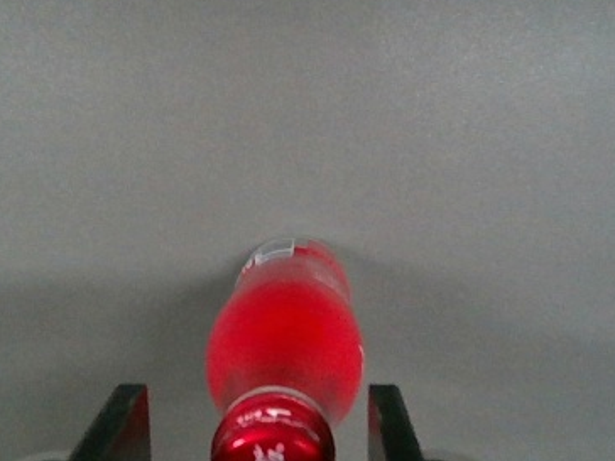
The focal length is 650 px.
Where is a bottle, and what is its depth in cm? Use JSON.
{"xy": [284, 347], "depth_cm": 18.0}
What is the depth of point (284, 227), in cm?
31.7
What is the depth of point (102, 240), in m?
0.32
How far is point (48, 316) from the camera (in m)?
0.32
